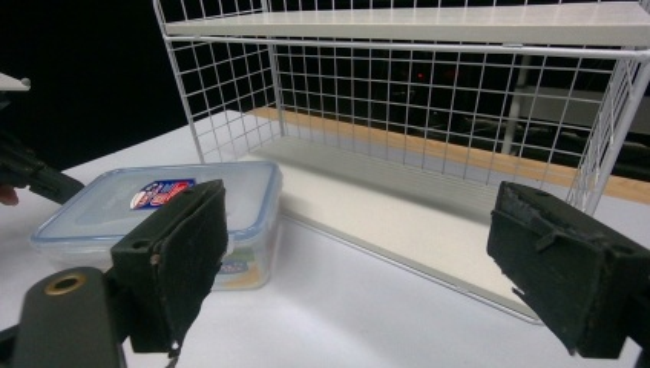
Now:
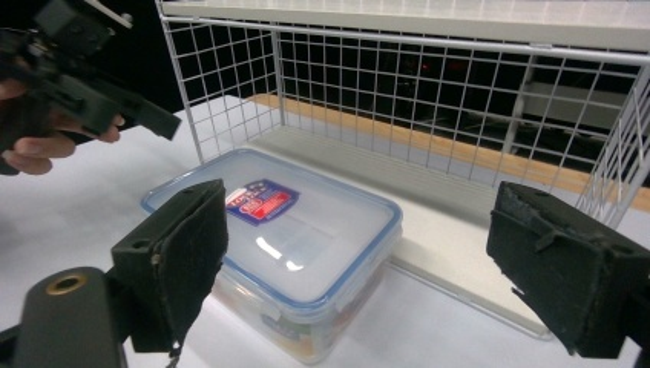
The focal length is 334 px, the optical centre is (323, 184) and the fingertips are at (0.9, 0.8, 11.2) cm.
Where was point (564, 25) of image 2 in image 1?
[541, 25]
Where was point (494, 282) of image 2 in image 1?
[492, 274]
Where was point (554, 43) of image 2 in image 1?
[534, 43]
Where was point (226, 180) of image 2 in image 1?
[225, 182]
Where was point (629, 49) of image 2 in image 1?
[604, 45]
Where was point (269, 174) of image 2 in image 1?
[268, 180]
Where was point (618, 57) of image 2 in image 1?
[594, 52]
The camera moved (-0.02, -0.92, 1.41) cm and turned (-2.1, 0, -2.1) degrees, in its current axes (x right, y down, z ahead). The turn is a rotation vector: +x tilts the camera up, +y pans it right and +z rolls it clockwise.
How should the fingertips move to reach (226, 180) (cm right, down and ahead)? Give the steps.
Match in image 1: (225, 182)
Lens distortion: small, but there's too little parallax to triangulate reliably
Estimated depth ≈ 29.9 cm
Right of the camera = (x - centre x) * depth / focal length = (226 - 323) * 29.9 / 334 = -8.7 cm
Down from the camera = (y - centre y) * depth / focal length = (180 - 184) * 29.9 / 334 = -0.4 cm
Offset = (right, down, depth) - fingertips = (-8.7, -0.4, 29.9) - (0.9, 0.8, 11.2) = (-9.6, -1.2, 18.7) cm
If I closed now, would that point be between the fingertips? no
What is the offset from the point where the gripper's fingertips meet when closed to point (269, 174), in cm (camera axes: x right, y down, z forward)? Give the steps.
Match in image 1: (268, 180)
Lens distortion: small, but there's too little parallax to triangulate reliably
Estimated depth ≈ 30.4 cm
Right of the camera = (x - centre x) * depth / focal length = (269 - 323) * 30.4 / 334 = -4.9 cm
Down from the camera = (y - centre y) * depth / focal length = (174 - 184) * 30.4 / 334 = -0.9 cm
Offset = (right, down, depth) - fingertips = (-4.9, -0.9, 30.4) - (0.9, 0.8, 11.2) = (-5.8, -1.7, 19.2) cm
If I closed now, would that point be between the fingertips? no
